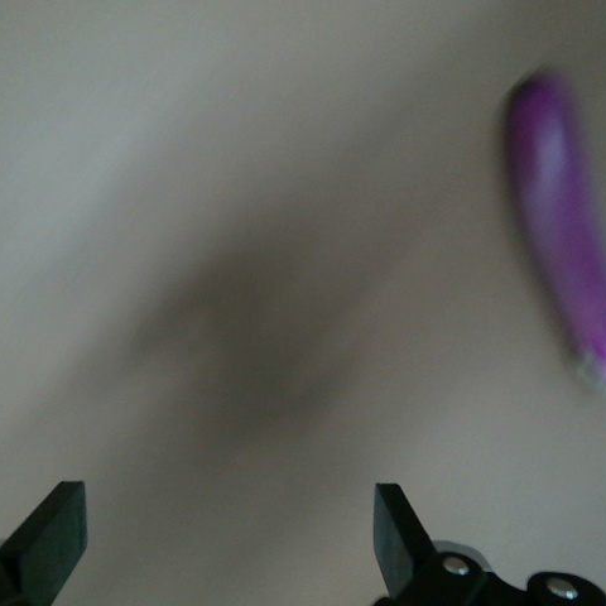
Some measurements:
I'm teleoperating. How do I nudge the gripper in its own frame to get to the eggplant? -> Right by 7.7 in, up by 2.9 in and forward by 5.4 in
